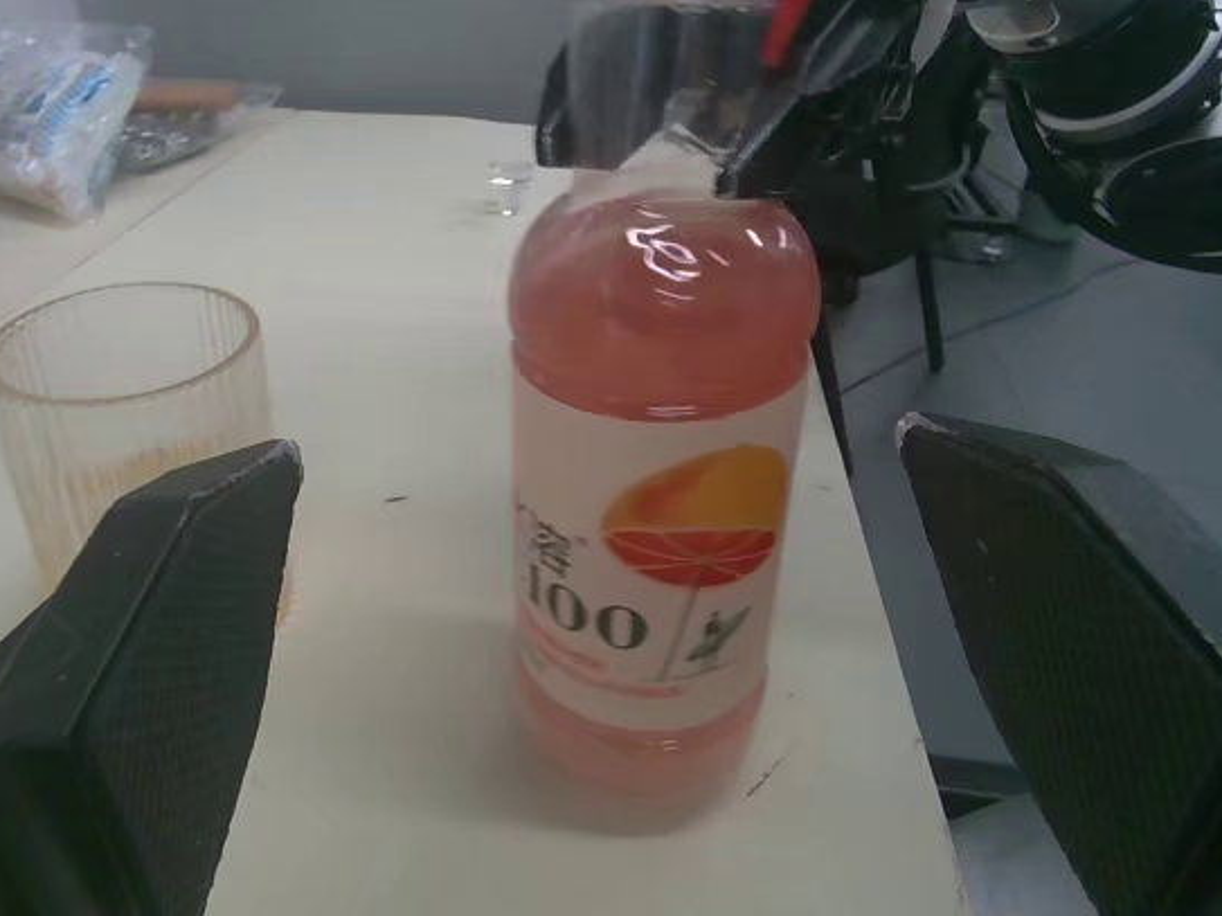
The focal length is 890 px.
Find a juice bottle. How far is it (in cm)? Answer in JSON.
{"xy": [662, 295], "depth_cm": 16.2}
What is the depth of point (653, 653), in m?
0.192
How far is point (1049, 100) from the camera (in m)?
0.304
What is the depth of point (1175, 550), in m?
0.065
